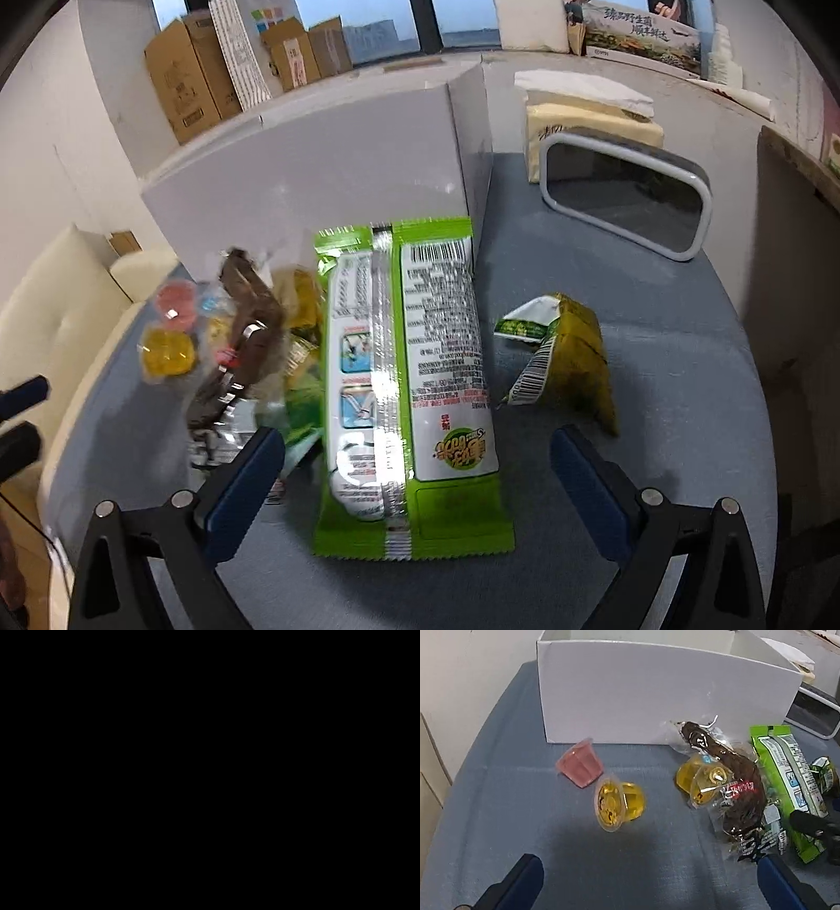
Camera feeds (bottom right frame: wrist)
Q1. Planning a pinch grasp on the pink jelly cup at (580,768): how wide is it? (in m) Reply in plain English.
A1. A gripper closing on the pink jelly cup at (580,768) needs an opening of about 0.037 meters.

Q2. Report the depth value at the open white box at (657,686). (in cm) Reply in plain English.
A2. In this image, the depth of the open white box at (657,686) is roughly 24.0 centimeters.

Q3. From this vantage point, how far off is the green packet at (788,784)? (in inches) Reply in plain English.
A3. The range from the camera to the green packet at (788,784) is 9.3 inches.

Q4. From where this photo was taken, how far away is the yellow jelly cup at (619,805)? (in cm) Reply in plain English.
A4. Measured from the camera, the yellow jelly cup at (619,805) is 20.2 centimeters away.

